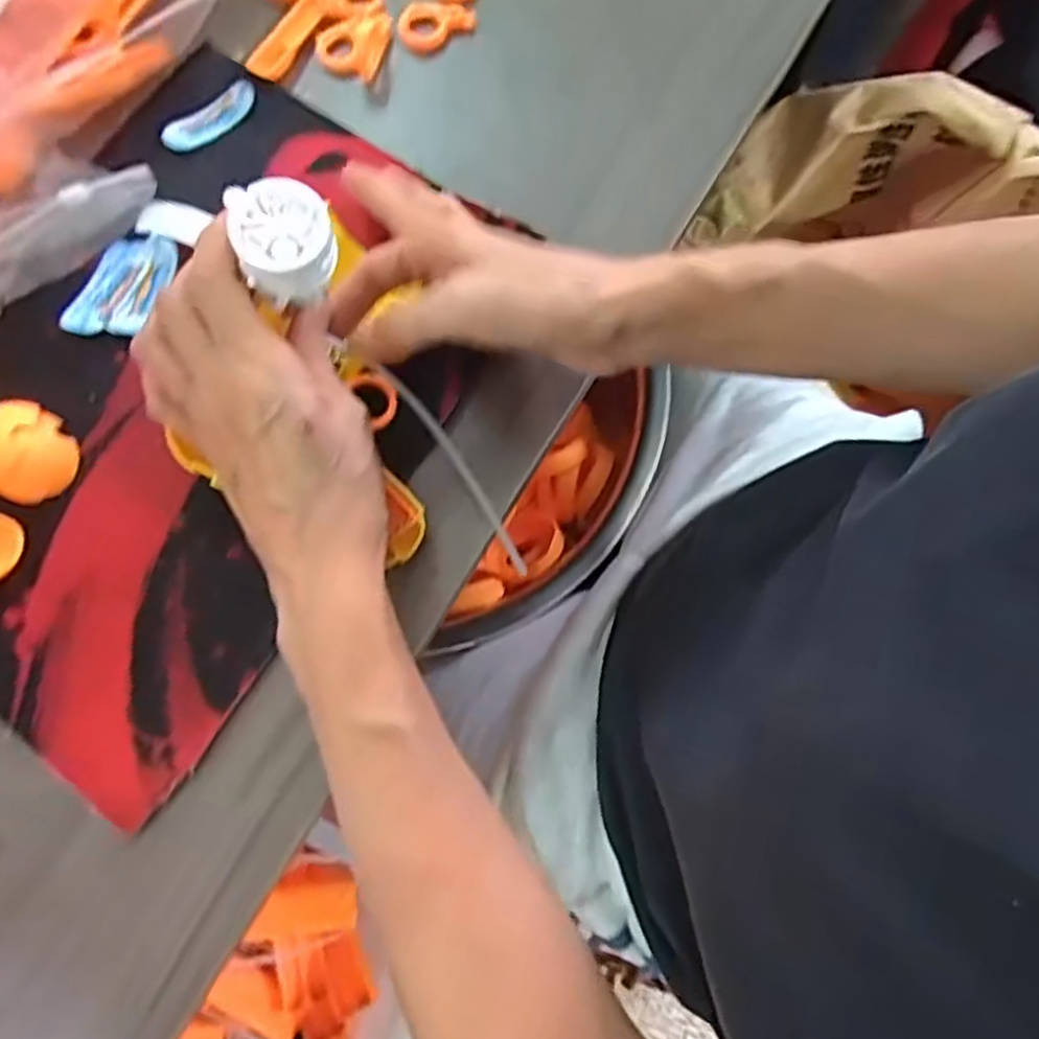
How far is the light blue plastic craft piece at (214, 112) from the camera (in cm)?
39.6
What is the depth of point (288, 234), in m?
0.27
